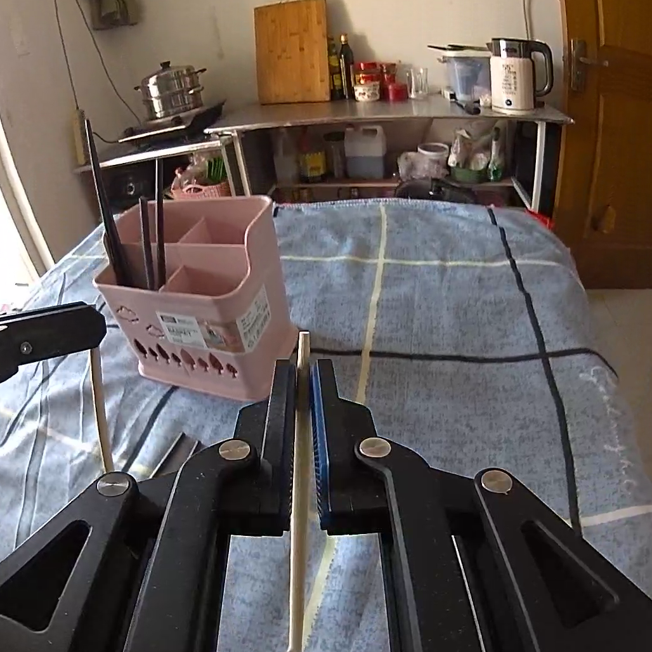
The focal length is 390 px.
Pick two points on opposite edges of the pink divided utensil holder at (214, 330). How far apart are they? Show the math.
True span ≈ 17.6 cm
Edges: (176, 200), (211, 393)
Span in the image = sqrt((211 - 176)^2 + (393 - 200)^2) = 196 px
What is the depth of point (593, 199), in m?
1.109
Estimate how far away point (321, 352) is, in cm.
34.7
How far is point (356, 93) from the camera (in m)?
1.336
